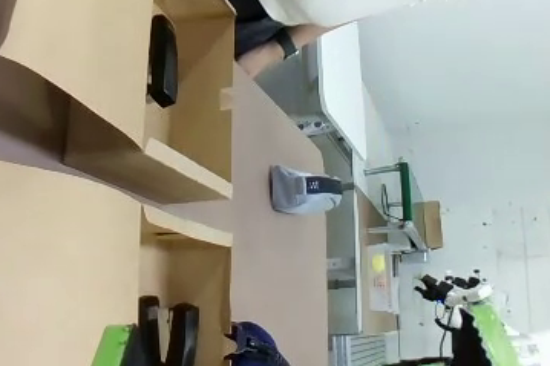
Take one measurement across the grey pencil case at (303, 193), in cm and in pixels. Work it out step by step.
Actual size ~ 7.9 cm
Opposite edges: (299, 215), (307, 173)
Size in pixels = sqrt((307 - 299)**2 + (215 - 173)**2) = 43 px
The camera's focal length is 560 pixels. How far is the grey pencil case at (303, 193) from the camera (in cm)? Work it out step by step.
Depth = focal length * actual size / size in pixels = 560 * 7.9 / 43 = 102.9 cm
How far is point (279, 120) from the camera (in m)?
1.049
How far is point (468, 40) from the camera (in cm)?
305.0
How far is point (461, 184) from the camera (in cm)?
372.8
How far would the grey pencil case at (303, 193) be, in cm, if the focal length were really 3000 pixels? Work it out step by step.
Depth = focal length * actual size / size in pixels = 3000 * 7.9 / 43 = 551.2 cm
